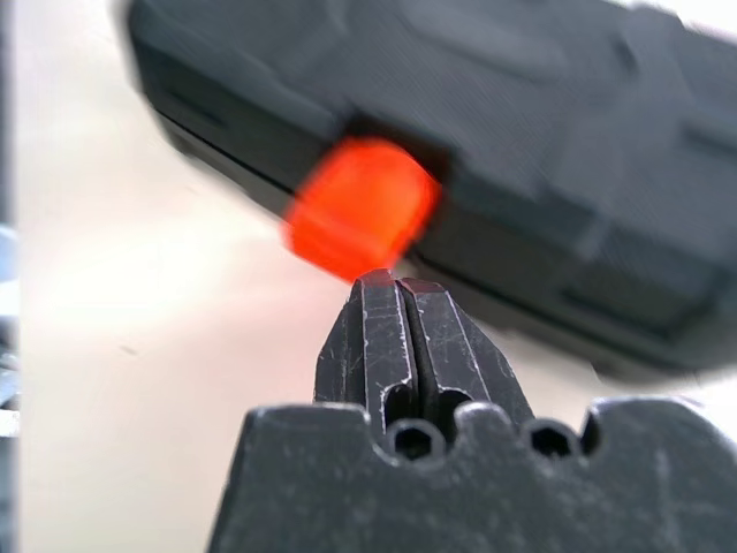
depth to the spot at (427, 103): 128mm
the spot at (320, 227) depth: 115mm
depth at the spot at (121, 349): 155mm
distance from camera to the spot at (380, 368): 65mm
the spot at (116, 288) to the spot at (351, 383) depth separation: 101mm
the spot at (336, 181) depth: 121mm
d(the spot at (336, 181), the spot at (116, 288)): 98mm
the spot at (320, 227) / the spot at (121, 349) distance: 90mm
